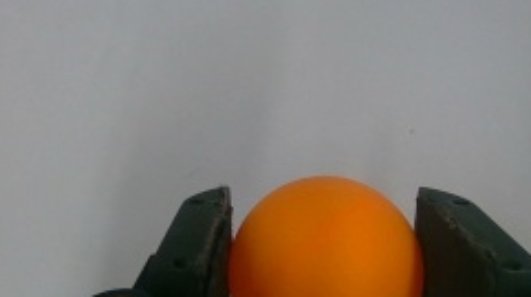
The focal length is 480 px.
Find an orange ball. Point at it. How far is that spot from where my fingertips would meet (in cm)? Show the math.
Where the fingertips would meet: pixel (322, 227), depth ≈ 11.4 cm
Orange ball: pixel (324, 256), depth ≈ 7.8 cm
Forward = object depth − fingertip depth = 7.8 − 11.4 = -3.6 cm
Right of the fingertips ≈ -0.3 cm
Down from the fingertips ≈ 0.2 cm
Total distance = √(forward² + right² + down²) = √((-3.6)² + (-0.3)² + 0.2²) = 3.6 cm
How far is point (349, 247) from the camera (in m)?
0.079
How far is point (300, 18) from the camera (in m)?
0.219
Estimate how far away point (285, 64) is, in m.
0.213
